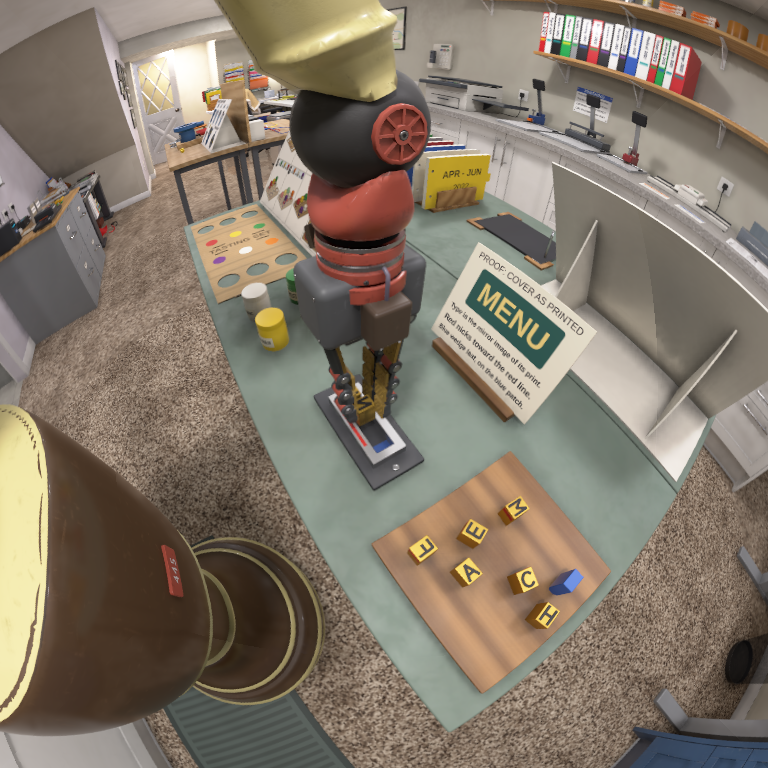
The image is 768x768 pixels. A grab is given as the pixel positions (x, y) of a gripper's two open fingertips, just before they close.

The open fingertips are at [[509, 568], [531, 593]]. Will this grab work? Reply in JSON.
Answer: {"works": true}

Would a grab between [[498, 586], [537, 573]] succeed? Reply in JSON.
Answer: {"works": true}

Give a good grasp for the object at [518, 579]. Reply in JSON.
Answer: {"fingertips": [[509, 559], [528, 605]]}

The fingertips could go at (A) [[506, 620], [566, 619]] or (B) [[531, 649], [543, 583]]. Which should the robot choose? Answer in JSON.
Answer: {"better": "A", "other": "blocked"}

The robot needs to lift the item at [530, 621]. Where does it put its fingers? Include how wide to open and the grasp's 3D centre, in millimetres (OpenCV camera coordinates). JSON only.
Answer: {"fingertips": [[522, 604], [555, 626]], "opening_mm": 47, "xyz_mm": [157, 234, 274]}

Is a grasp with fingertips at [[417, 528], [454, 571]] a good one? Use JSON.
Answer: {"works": false, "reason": "blocked"}

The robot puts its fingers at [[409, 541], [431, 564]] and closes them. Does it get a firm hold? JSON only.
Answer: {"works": true}

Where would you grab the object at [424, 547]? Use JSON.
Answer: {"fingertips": [[402, 565], [437, 540]]}

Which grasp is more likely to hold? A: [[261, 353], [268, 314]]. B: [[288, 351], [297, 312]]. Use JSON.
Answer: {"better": "A", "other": "slips"}

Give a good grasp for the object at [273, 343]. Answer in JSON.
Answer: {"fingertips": [[252, 338], [293, 326]]}

